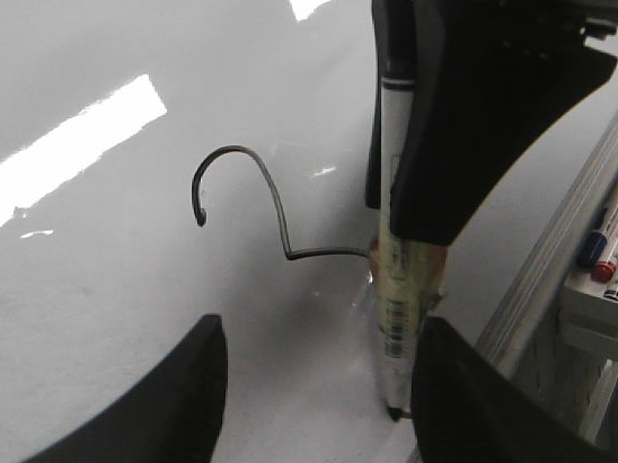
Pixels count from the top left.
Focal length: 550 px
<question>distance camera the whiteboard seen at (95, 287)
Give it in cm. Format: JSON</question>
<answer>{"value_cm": 19.9}</answer>
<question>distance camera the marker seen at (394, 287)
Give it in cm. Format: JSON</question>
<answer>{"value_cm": 18.9}</answer>
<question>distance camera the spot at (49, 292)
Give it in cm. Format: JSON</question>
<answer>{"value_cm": 19.3}</answer>
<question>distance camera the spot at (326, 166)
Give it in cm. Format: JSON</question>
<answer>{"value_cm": 25.7}</answer>
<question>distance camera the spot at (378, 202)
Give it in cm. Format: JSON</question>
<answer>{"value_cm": 19.5}</answer>
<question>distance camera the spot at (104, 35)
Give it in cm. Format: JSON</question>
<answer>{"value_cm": 24.2}</answer>
